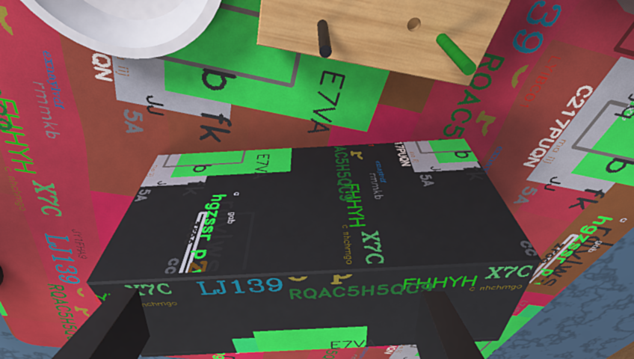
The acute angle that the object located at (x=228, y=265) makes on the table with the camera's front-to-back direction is 89 degrees.
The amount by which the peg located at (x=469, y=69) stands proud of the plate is 1.2 in.
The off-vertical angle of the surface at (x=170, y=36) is 30 degrees.
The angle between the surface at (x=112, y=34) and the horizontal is 53 degrees.
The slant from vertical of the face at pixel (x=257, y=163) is 0 degrees.
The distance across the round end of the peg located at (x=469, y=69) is 0.2 in.
